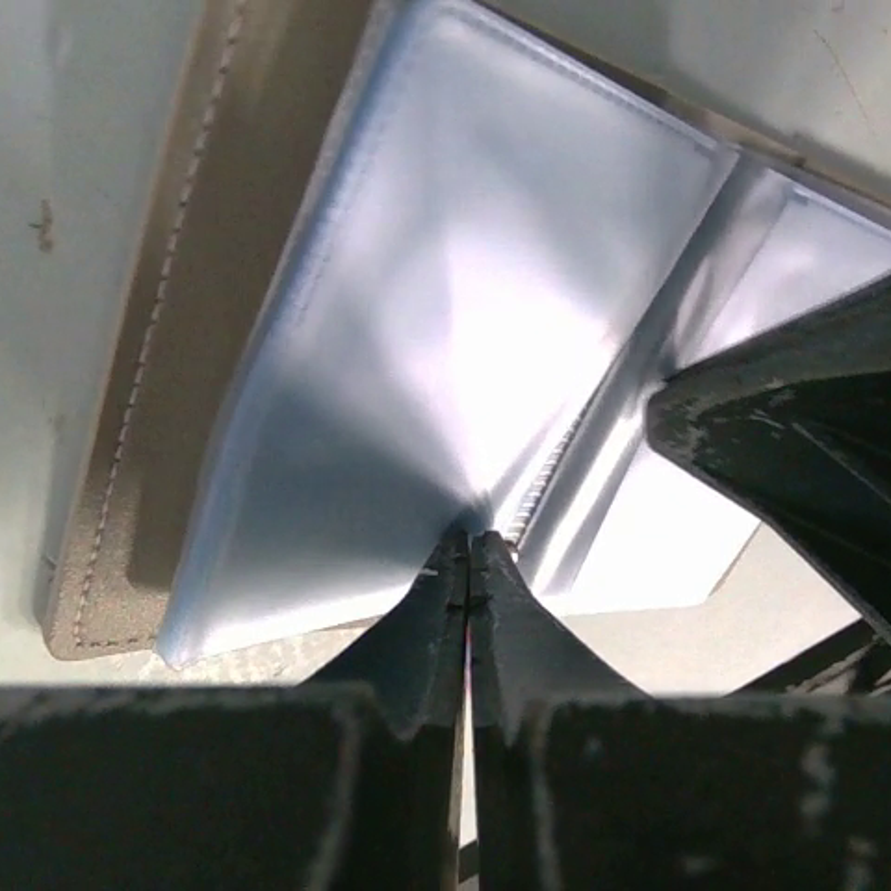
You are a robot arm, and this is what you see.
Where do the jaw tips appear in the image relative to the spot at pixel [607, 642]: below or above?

Above.

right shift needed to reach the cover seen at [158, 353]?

No.

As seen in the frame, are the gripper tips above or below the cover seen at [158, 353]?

Below.

